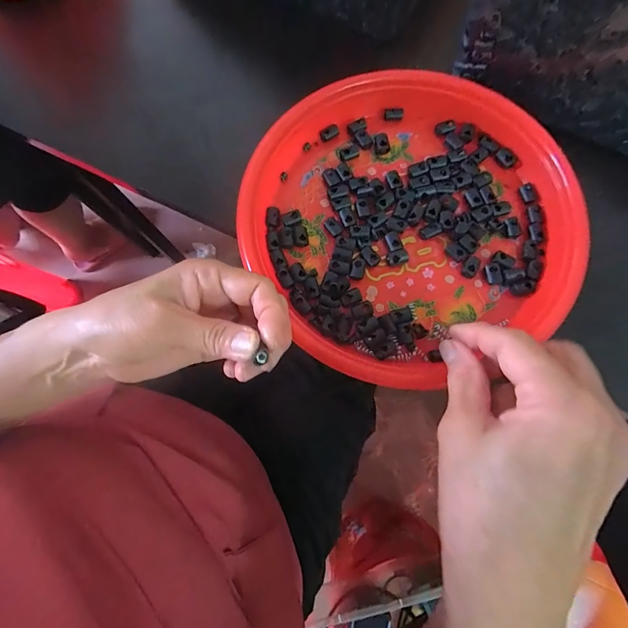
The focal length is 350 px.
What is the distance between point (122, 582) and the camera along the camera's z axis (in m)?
0.215

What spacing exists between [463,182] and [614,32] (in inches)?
7.97

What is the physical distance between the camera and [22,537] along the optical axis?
7.51 inches

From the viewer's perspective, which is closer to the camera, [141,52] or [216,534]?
[216,534]

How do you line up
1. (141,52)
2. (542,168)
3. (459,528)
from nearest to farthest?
(459,528) < (542,168) < (141,52)

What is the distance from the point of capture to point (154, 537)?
0.252m

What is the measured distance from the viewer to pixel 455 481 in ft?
0.495

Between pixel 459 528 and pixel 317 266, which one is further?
pixel 317 266

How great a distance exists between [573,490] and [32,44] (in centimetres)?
68.3

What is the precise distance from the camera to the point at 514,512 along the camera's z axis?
0.130m

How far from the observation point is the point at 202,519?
28.5 centimetres

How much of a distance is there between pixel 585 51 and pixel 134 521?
51.2 cm

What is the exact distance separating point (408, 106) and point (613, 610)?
122.6 centimetres

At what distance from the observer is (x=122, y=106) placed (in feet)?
1.844

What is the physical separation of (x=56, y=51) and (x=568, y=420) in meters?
0.663

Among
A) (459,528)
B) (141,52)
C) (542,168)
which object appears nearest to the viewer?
(459,528)

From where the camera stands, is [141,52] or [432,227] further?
[141,52]

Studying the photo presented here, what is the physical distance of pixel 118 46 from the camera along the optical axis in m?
0.473

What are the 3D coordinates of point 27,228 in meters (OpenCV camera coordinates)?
(-0.893, -0.266, 1.101)

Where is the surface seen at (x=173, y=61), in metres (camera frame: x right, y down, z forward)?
(-0.201, -0.361, 0.505)

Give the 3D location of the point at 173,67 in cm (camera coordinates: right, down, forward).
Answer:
(-20.4, -35.9, 51.4)

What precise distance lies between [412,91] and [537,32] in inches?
4.10

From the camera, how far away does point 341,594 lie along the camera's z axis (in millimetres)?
559
